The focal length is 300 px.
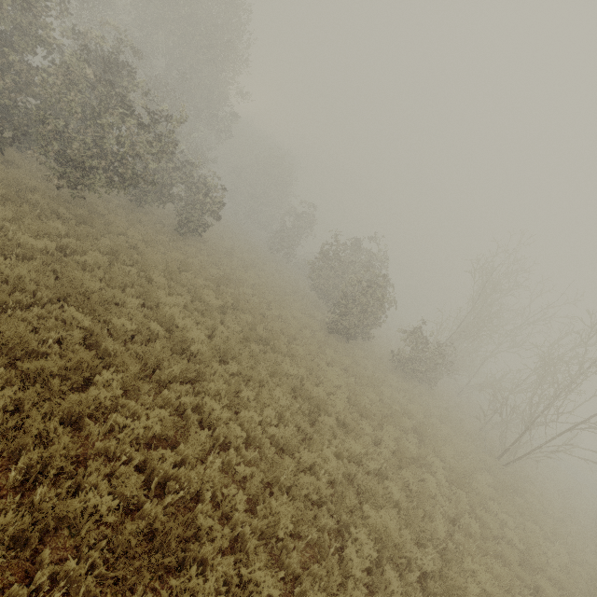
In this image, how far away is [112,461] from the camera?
4.59 meters

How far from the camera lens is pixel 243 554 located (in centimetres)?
448

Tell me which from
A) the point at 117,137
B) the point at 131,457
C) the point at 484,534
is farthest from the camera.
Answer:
the point at 117,137

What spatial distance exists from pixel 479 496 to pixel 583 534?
7.69 m

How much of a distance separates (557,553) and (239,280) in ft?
56.0

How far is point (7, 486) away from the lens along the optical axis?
3.58m

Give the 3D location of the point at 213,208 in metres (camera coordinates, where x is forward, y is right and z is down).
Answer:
(17.19, -4.91, -5.18)

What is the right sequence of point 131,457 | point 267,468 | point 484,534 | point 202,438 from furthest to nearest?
point 484,534, point 267,468, point 202,438, point 131,457

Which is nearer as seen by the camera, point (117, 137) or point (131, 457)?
point (131, 457)

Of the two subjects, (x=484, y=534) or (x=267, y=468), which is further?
(x=484, y=534)

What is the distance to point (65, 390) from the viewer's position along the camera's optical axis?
501cm

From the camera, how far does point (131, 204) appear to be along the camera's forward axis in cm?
1712

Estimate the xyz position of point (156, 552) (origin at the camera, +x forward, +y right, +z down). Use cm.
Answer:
(378, -180, 322)

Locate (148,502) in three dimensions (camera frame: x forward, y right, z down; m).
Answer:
(4.03, -2.02, 2.75)

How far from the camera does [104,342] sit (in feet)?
20.4

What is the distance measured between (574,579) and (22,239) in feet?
56.2

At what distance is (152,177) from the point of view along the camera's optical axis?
17.3 m

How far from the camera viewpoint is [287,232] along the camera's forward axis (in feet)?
111

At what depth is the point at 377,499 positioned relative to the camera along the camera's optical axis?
684cm

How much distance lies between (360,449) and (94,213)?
45.5 ft

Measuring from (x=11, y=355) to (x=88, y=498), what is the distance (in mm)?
2776

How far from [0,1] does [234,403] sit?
15.3 metres

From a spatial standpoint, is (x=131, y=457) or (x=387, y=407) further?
(x=387, y=407)
